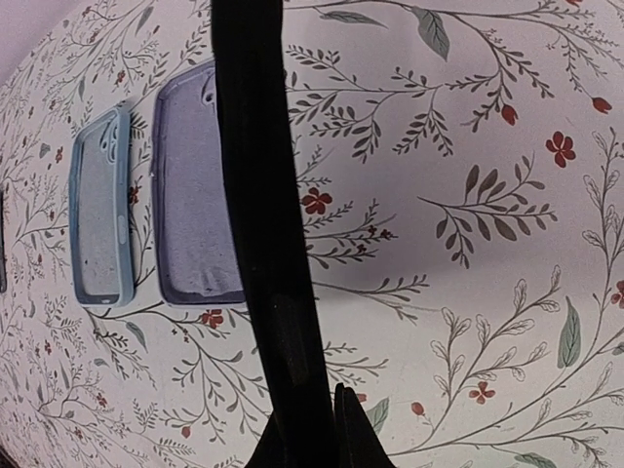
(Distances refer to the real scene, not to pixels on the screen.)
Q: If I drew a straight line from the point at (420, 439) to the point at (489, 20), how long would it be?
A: roughly 8.8 inches
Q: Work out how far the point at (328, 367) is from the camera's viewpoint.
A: roughly 6.2 inches
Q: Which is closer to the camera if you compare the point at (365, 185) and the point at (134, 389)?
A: the point at (365, 185)
